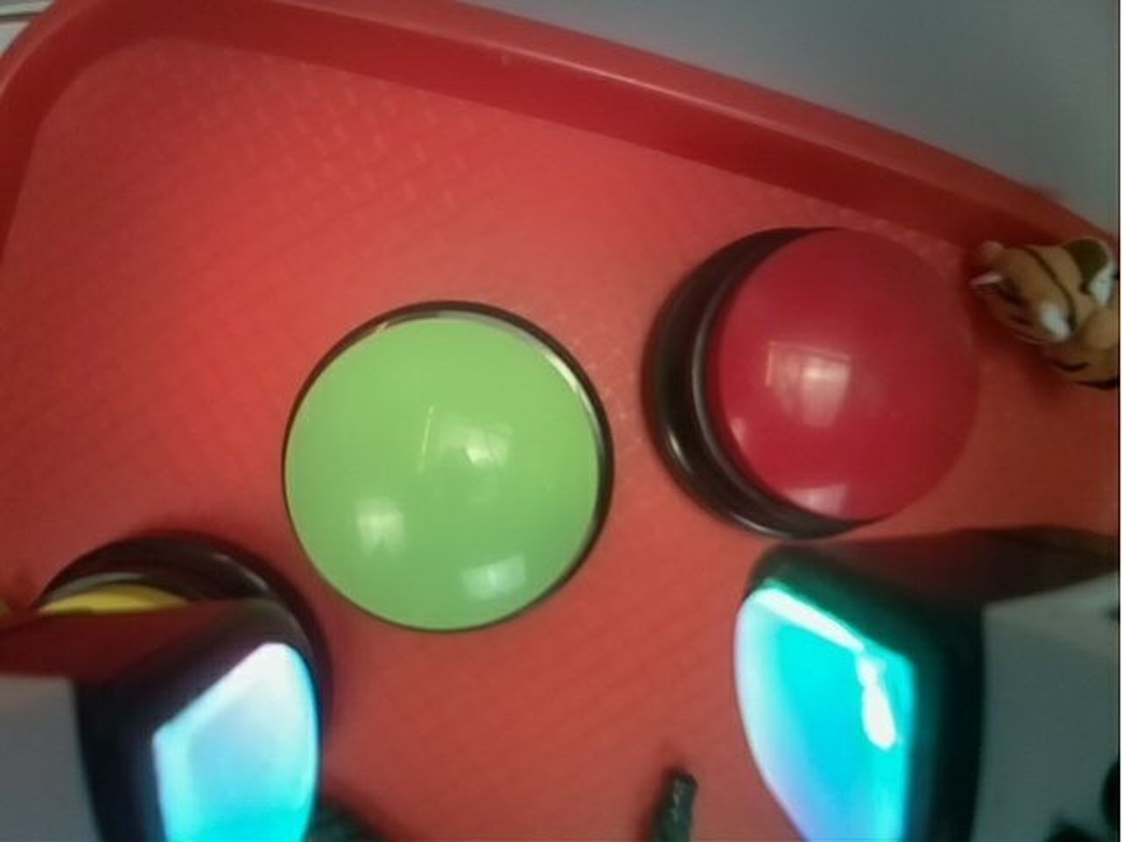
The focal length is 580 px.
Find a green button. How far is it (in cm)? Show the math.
Pixel: (446, 451)
Edge pixels: (284, 467), (607, 467)
Span in the image = 607 - 284 = 323 px
Actual span ~ 7.1 cm
Depth = focal length * actual span / span in the image = 580 * 7.1 / 323 = 12.7 cm
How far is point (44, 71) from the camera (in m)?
0.143
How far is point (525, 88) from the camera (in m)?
0.152
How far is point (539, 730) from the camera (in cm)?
16.0
